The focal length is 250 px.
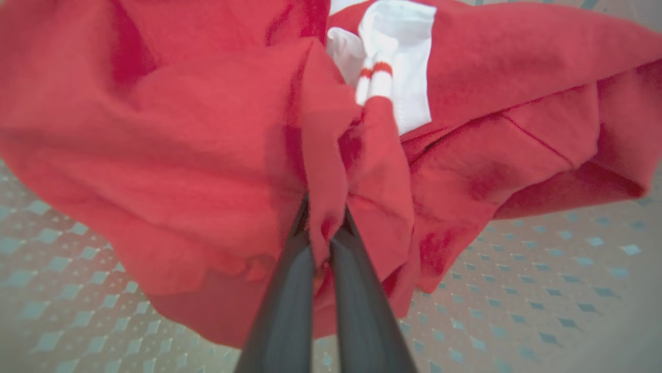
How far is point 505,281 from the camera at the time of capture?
0.144 m

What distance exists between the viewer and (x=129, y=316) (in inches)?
5.54

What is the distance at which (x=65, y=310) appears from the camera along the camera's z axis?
11.2 centimetres

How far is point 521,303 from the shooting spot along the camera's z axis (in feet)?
0.424

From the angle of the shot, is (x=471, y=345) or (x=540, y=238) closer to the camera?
(x=471, y=345)

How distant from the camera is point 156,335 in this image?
0.487 feet

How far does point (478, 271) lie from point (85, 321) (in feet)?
0.722

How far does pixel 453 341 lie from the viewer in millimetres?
133

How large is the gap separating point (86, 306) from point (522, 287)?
0.230 meters

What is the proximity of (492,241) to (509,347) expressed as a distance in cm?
7.0

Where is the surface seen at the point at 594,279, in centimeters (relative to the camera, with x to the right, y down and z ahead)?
(12.7, 4.9, 11.4)

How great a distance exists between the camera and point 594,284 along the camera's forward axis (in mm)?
112

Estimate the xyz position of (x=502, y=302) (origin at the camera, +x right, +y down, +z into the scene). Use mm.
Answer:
(95, 69, 136)

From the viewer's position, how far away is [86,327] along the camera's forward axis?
0.385 feet

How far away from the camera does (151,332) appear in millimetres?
147

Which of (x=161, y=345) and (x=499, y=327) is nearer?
(x=499, y=327)

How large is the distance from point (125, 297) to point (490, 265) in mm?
223

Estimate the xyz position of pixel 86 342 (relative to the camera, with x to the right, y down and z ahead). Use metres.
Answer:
(-0.116, 0.079, 0.114)

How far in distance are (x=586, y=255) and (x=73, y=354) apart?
0.250m

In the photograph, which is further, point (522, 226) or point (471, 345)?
point (522, 226)

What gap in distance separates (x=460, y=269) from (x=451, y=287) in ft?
0.050
